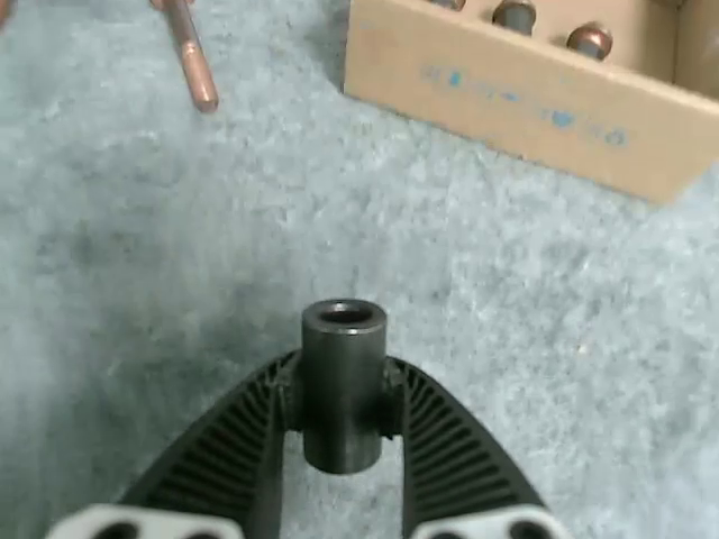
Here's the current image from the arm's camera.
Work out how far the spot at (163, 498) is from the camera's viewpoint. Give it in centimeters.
About 8 cm from the camera.
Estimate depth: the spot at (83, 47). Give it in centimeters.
I'd say 22 cm.
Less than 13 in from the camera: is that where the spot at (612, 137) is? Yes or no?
Yes.
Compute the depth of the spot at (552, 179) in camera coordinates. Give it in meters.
It's roughly 0.22 m from the lens.
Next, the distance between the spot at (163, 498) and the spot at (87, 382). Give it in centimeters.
Straight line: 9 cm.
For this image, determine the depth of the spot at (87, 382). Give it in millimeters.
Approximately 154 mm.
